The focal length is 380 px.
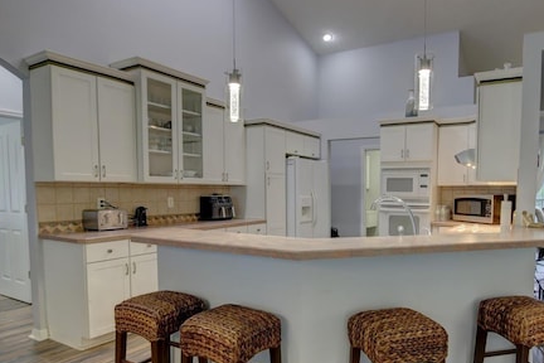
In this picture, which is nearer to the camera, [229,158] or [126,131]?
[126,131]

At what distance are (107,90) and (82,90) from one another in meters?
0.22

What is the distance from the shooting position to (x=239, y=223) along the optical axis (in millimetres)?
4508

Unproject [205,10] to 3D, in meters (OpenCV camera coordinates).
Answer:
(-0.80, -2.11, 5.07)

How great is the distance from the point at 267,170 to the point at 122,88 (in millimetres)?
2021

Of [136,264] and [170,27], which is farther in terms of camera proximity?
[170,27]

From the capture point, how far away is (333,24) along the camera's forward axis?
626 centimetres

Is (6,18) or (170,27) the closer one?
(6,18)

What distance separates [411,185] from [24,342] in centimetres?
435

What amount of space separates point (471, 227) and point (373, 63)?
12.5ft

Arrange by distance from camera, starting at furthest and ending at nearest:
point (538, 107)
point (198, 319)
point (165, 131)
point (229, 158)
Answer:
point (229, 158) > point (165, 131) > point (538, 107) > point (198, 319)

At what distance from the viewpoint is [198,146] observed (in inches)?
175

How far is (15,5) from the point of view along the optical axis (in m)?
3.30

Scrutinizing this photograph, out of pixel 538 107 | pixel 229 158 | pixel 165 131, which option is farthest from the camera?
pixel 229 158

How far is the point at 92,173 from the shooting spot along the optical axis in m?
3.45

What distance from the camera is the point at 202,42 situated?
5.00 meters

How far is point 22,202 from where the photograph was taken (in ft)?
14.6

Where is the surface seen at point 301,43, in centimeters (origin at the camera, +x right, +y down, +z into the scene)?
(55, -238, 683)

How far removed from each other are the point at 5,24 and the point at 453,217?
486 centimetres

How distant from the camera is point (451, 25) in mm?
5565

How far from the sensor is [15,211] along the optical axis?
4529 mm

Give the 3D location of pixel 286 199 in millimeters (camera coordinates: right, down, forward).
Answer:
(223, 272, 5389)

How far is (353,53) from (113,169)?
4.85 m
